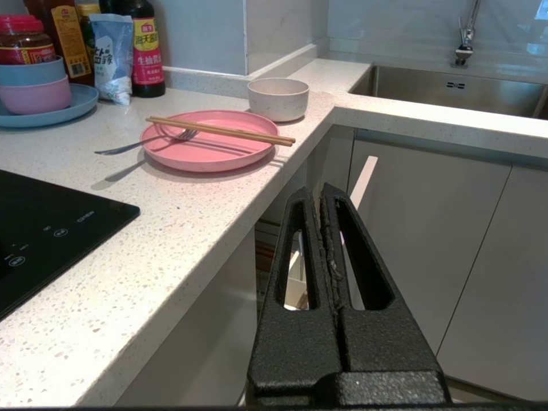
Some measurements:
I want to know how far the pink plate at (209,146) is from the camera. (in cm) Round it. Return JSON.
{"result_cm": 60}
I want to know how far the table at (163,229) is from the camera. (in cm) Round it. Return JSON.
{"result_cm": 42}
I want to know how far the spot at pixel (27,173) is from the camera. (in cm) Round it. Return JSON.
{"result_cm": 53}
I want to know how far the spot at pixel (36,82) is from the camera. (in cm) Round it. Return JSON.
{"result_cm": 66}
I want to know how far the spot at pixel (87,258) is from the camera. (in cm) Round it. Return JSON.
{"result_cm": 38}
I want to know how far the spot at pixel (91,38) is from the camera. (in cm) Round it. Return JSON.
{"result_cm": 80}
